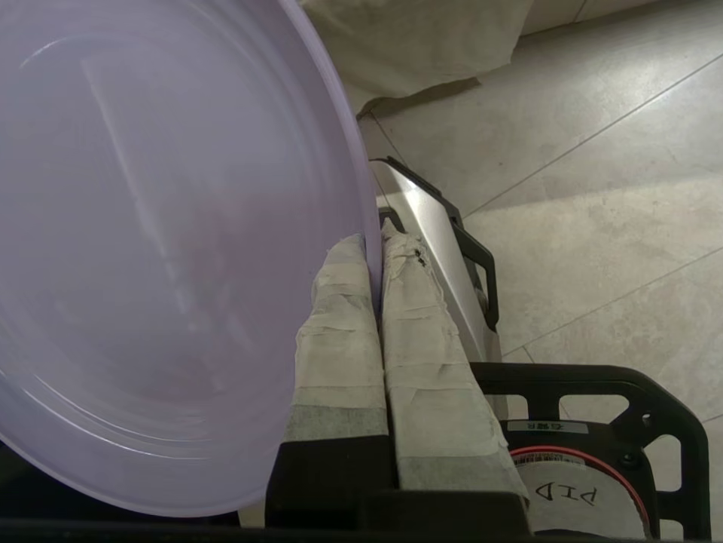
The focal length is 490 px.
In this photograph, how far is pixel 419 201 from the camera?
0.906m

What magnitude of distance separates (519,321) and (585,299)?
0.150 meters

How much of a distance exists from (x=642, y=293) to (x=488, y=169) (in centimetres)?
42.6

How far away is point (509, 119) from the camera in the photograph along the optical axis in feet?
3.471

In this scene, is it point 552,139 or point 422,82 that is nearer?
point 422,82

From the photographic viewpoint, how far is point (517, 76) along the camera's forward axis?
1.033 meters

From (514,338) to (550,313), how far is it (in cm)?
10.0

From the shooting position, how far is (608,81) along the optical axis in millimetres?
994

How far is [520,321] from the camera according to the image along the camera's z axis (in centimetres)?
116.3

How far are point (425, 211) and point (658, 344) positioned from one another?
0.626m

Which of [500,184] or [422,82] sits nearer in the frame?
[422,82]

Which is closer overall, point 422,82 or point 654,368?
point 422,82

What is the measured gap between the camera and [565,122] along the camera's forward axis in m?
1.032

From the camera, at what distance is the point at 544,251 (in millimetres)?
1108

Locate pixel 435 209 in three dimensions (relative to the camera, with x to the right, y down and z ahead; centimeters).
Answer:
(13.6, -11.5, 91.0)

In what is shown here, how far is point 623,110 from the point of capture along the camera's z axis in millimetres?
1000

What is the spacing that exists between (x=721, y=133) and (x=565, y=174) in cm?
28.2

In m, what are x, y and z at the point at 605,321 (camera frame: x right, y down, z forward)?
(0.544, 0.112, 1.111)

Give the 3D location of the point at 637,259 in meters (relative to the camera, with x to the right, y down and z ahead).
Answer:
(0.585, -0.026, 1.062)

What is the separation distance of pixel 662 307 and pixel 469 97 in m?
0.612

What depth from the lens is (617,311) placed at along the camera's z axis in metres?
1.101
